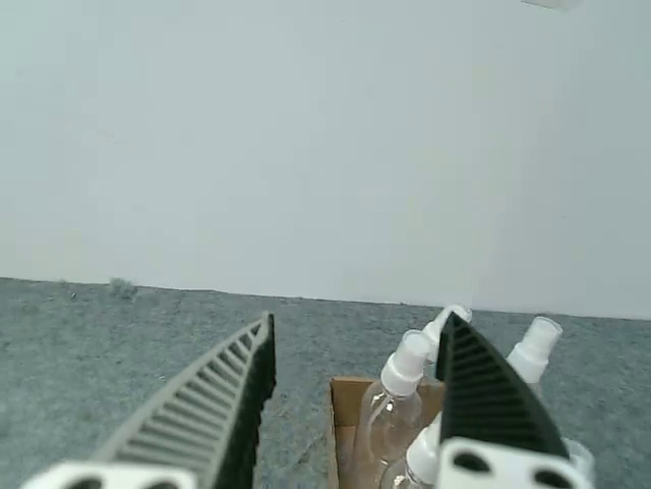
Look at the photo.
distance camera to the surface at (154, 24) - 42.7 cm
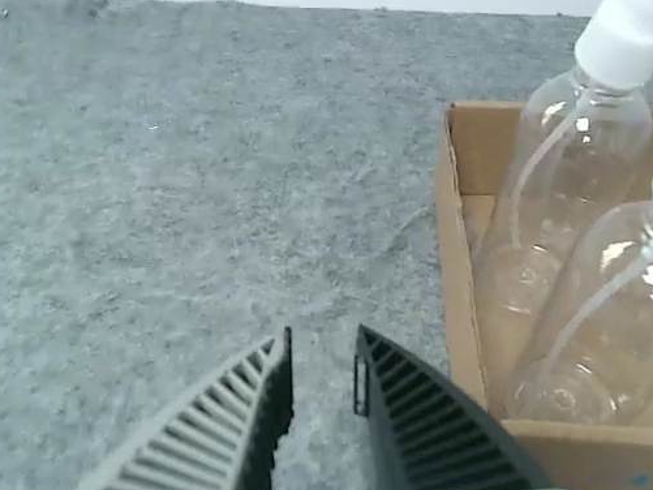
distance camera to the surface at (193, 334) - 21.7 cm
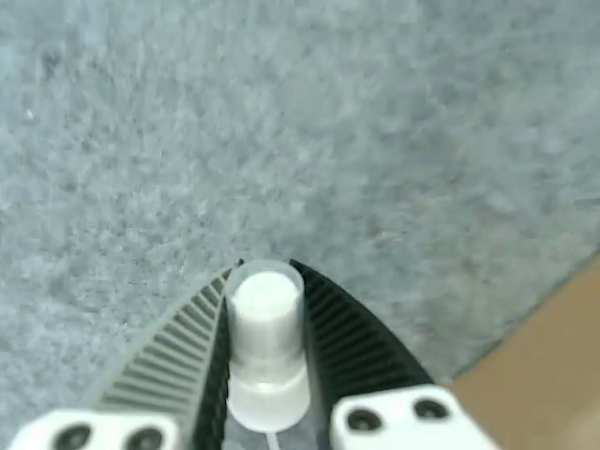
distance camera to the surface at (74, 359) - 15.2 cm
